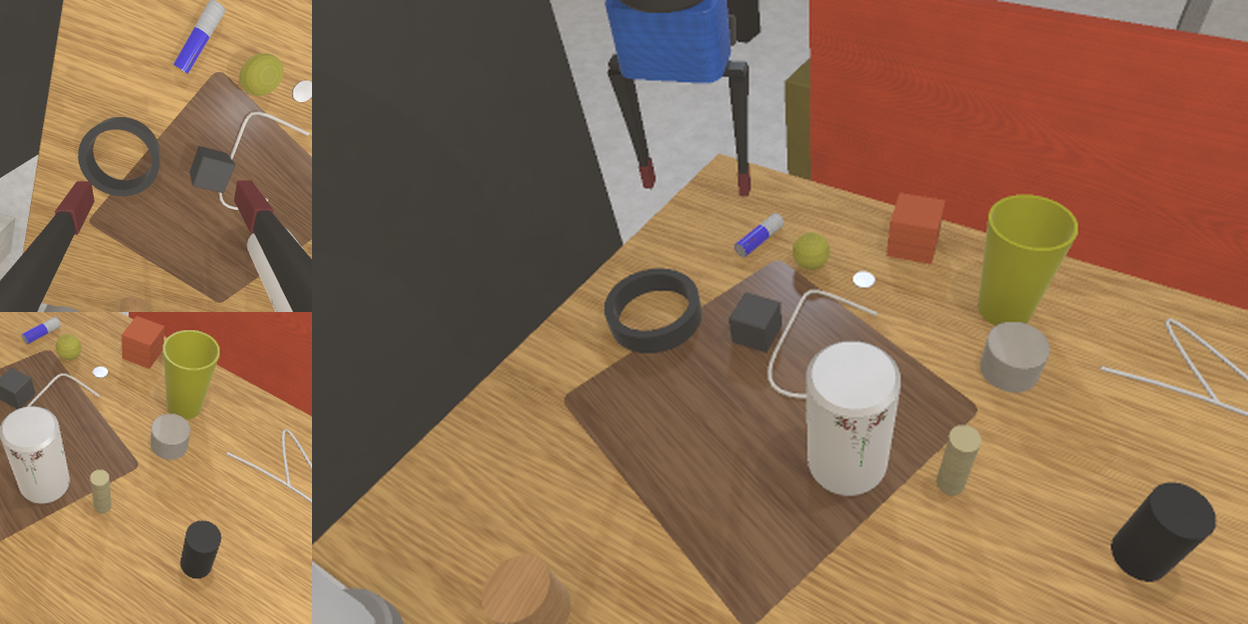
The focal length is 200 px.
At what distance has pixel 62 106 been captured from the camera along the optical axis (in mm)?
241

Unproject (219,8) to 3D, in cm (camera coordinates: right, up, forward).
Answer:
(5.8, 13.5, 17.9)

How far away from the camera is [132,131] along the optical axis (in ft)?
0.728

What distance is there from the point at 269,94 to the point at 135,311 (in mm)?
379

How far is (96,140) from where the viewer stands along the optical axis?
255 mm

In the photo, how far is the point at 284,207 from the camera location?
0.275 metres

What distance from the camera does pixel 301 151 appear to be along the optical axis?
0.243 meters

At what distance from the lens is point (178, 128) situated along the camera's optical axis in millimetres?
242

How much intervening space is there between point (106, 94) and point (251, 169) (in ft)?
0.659

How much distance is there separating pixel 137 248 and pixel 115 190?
0.399 ft

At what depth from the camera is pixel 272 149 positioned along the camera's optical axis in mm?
244

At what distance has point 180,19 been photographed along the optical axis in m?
0.199

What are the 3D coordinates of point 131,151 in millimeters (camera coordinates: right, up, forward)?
(-30, 6, 257)

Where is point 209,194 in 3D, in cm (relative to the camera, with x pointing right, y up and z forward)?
(7.3, -5.2, 27.4)

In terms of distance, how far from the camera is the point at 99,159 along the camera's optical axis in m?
0.264
